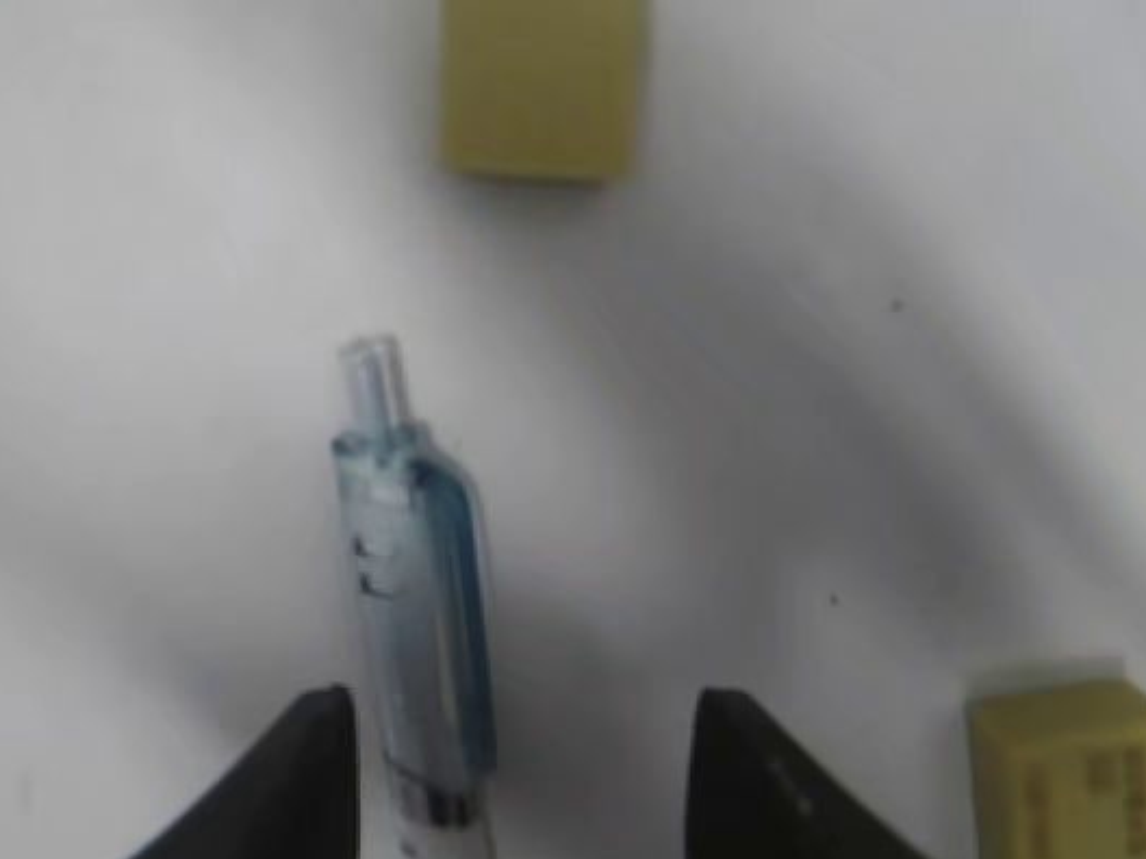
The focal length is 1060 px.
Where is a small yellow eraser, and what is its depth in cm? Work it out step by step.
Position in the image: (543, 74)
Edge pixels: (443, 90), (639, 90)
Size in the image = 639 − 443 = 196 px
Physical size ≈ 2.2 cm
Distance = focal length × physical size / size in the image = 1060 × 2.2 / 196 = 11.9 cm
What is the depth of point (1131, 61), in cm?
12.9
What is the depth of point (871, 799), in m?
0.156
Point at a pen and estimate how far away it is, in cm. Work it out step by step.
Position in the image: (406, 499)
Edge pixels: (379, 695), (488, 677)
Size in the image = √((488 − 379)² + (695 − 677)²) = 110 px
Physical size ≈ 1.5 cm
Distance = focal length × physical size / size in the image = 1060 × 1.5 / 110 = 14.5 cm
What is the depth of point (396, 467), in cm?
13.6
